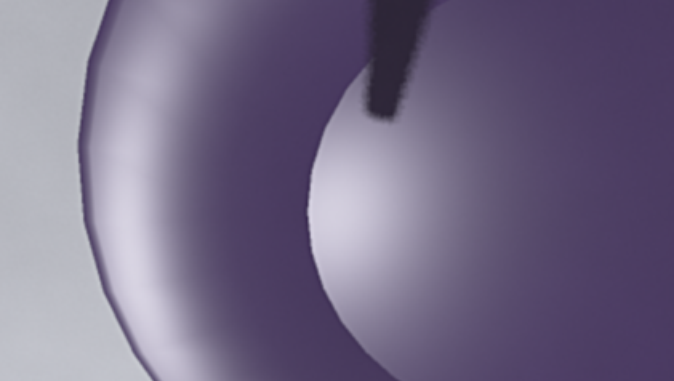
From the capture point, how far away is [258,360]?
206 mm

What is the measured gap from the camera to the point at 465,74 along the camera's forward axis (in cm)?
16.2

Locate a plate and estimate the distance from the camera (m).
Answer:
(607, 160), 0.166 m

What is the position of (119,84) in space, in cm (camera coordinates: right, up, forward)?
(-4.6, 2.3, 16.4)

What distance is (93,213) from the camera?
0.181m

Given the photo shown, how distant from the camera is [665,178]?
0.543 feet

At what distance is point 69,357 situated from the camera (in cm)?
23.4

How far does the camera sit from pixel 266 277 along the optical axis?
0.195 metres

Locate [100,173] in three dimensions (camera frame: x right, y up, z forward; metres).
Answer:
(-0.053, 0.004, 0.176)

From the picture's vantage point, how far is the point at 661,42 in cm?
15.0

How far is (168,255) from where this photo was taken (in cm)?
18.9
